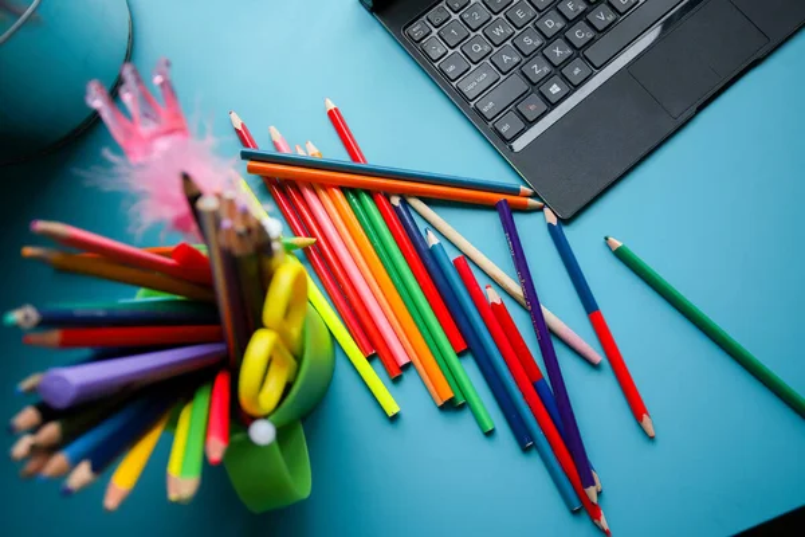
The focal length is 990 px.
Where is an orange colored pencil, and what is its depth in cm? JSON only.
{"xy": [388, 184], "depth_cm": 57.9}
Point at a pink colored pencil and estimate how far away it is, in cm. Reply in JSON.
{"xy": [348, 262], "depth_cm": 56.9}
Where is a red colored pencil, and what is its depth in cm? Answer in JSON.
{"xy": [310, 251], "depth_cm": 57.7}
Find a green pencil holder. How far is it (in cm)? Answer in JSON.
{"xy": [290, 443], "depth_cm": 50.5}
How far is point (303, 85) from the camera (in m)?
0.63
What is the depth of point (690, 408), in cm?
55.8
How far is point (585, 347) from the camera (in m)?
0.56
